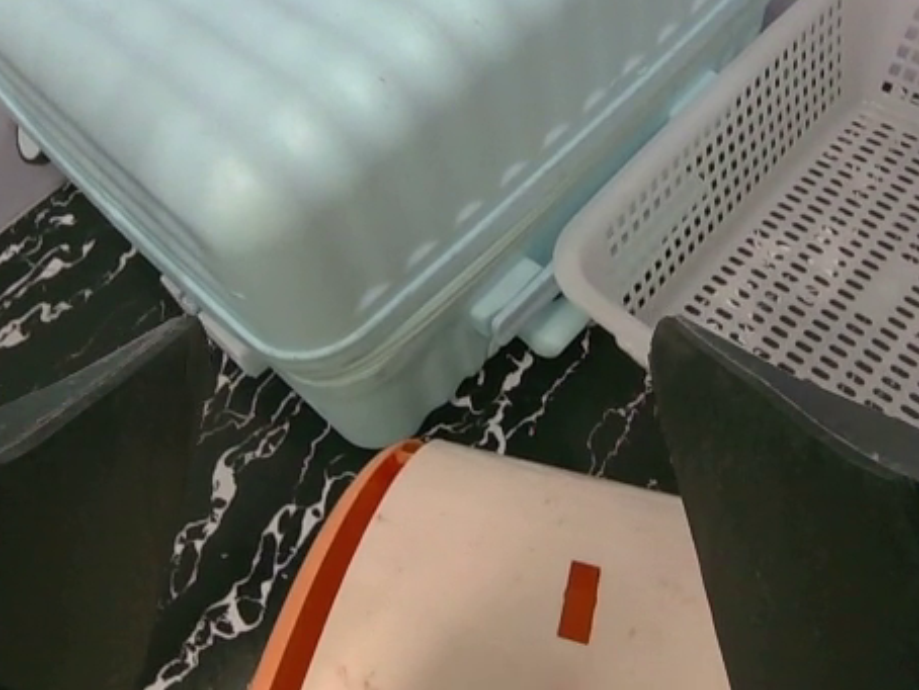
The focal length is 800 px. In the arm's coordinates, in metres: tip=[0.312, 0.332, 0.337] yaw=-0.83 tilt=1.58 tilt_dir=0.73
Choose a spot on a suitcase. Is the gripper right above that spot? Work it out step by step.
Suitcase: pixel (339, 7)
Where the gripper would land: (480, 509)
Gap right in the picture ~ -0.048 m
Gap up in the picture ~ 0.213 m
Picture right, in the arm's axes = (cos(yaw), sin(yaw)) = (cos(-0.83), sin(-0.83)) = (0.675, -0.738)
Picture up, in the arm's axes = (-sin(yaw), cos(yaw)) = (0.738, 0.675)
Move = gap right * picture right + gap up * picture up = -0.048 * (0.675, -0.738) + 0.213 * (0.738, 0.675) = (0.125, 0.179) m
Goal = tip + move = (0.312, 0.332) + (0.125, 0.179) = (0.437, 0.511) m
Distance to move = sqrt(0.125**2 + 0.179**2) = 0.218 m
Lined up (within 0.02 m)? 0.218 >= 0.02, so no
